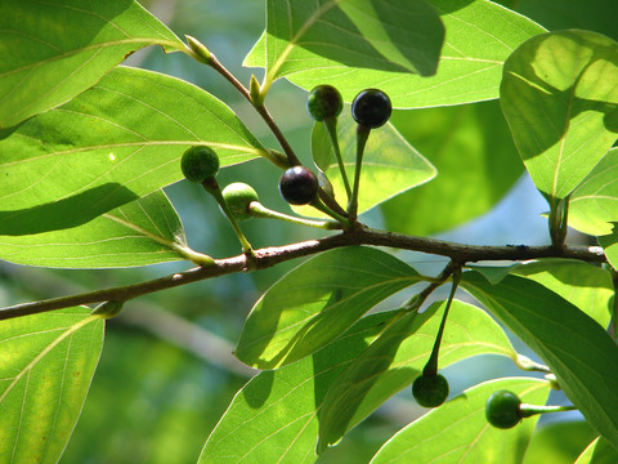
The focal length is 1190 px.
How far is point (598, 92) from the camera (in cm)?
22.2
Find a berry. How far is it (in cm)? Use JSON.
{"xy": [504, 410], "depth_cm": 25.3}
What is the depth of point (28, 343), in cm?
24.0
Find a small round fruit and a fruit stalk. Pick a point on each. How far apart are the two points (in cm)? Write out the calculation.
Small round fruit: pixel (371, 108), depth ≈ 22.8 cm
Fruit stalk: pixel (357, 169), depth ≈ 22.3 cm
Offset in the image plane ≈ 1.2 cm
Depth offset = 22.8 - 22.3 = 0.5 cm
Total distance = √(offset in the image plane² + depth offset²) = √(1.2² + 0.5²) = 1.3 cm
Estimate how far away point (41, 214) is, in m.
0.221
